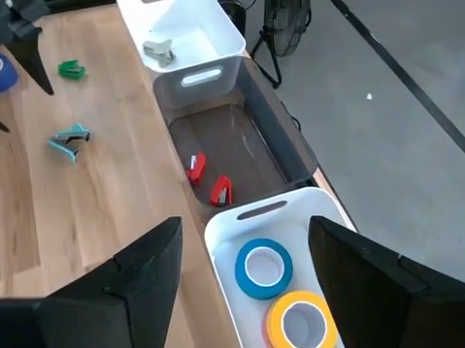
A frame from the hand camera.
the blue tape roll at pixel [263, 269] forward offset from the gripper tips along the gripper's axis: 0.187 m
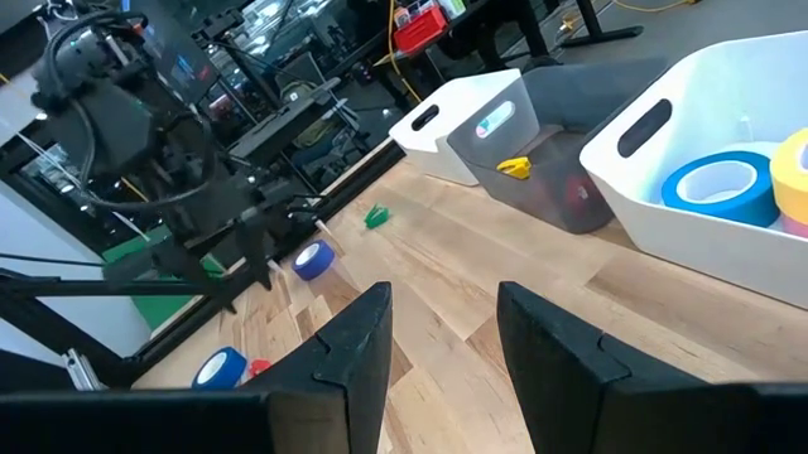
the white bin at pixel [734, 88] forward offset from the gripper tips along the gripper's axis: 0.202 m
